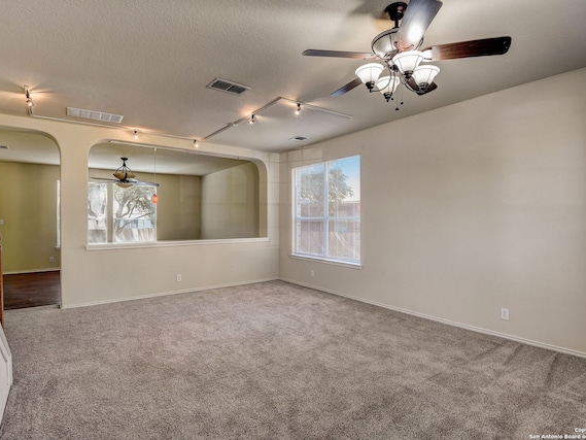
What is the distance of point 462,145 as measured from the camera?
147 inches

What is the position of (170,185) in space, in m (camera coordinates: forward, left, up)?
(5.55, 2.11, 0.58)

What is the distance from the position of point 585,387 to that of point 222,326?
3267 mm

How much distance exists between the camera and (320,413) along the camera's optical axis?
6.87 ft

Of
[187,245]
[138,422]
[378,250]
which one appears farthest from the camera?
[187,245]

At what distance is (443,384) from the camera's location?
2456 millimetres

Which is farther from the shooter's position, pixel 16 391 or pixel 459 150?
pixel 459 150

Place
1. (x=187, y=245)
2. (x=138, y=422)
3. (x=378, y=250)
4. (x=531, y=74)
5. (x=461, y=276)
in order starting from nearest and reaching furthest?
(x=138, y=422)
(x=531, y=74)
(x=461, y=276)
(x=378, y=250)
(x=187, y=245)

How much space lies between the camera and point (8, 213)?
7222mm

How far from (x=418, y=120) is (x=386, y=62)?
78.2 inches

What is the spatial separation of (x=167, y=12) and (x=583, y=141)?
356 cm

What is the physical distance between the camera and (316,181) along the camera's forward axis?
19.0 feet

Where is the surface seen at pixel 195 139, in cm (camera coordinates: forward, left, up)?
(547, 166, 136)

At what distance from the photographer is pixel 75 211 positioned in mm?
4517

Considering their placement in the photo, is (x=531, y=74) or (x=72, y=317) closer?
(x=531, y=74)

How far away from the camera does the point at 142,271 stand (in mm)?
5071

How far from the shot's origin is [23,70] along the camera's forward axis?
284cm

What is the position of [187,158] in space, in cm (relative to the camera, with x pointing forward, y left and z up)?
(572, 187, 110)

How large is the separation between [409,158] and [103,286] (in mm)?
4694

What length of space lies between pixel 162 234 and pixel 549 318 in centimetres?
519

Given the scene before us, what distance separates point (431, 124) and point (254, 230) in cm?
374

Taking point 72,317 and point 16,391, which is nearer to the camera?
point 16,391

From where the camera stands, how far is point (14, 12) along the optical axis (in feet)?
6.76
